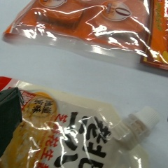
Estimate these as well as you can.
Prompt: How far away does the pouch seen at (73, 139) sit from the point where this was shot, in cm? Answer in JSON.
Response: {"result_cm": 11.6}

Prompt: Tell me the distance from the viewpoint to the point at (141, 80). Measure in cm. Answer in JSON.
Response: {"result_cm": 16.2}

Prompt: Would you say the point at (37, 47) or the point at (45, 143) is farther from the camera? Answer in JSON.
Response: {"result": "point at (37, 47)"}

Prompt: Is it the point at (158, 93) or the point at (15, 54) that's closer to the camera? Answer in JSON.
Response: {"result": "point at (158, 93)"}

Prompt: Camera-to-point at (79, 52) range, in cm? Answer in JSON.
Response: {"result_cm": 18.1}

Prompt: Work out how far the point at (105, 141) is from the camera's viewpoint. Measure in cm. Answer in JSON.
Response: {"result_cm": 11.8}

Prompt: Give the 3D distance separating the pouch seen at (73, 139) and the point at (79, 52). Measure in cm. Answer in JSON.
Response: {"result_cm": 10.3}

